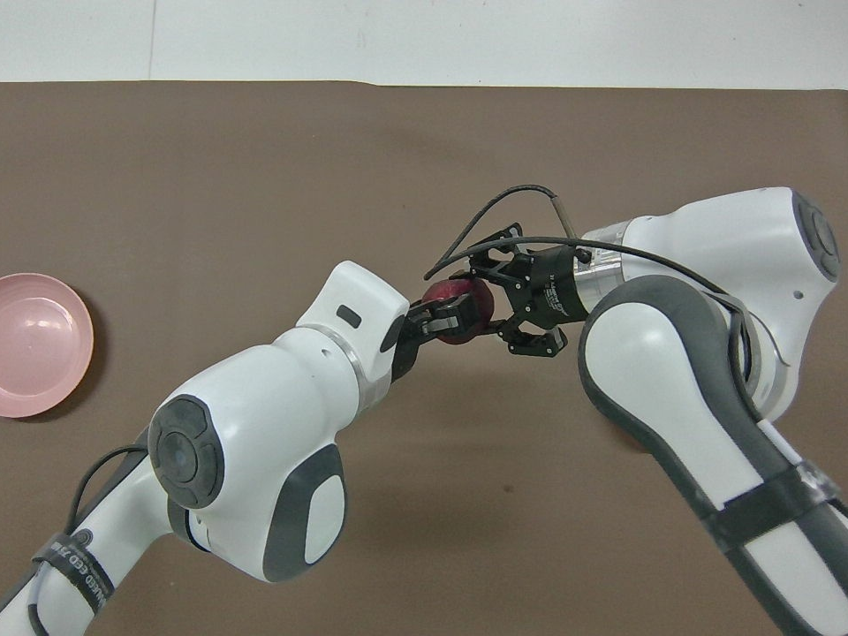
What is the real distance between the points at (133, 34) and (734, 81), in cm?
93.6
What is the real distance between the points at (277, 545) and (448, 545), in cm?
47.1
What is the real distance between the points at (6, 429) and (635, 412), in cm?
84.8
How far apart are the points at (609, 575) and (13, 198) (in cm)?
101.3
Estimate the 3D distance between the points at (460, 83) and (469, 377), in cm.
45.4
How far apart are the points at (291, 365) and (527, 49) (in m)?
0.745
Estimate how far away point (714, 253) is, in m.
0.435
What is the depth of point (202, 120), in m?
0.925
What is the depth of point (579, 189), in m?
0.909
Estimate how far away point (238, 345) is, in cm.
87.2
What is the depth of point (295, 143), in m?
0.922
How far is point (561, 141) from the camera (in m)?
0.924
